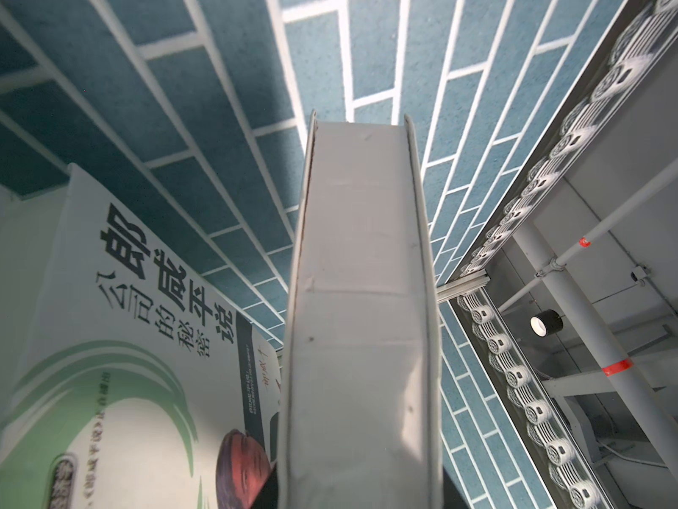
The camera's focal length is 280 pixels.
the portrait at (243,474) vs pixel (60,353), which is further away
The portrait at (243,474)
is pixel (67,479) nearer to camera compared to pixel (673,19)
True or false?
True
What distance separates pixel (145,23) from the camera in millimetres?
166 millimetres
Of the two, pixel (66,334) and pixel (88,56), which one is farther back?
Pixel (88,56)
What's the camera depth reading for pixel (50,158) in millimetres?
204 millimetres
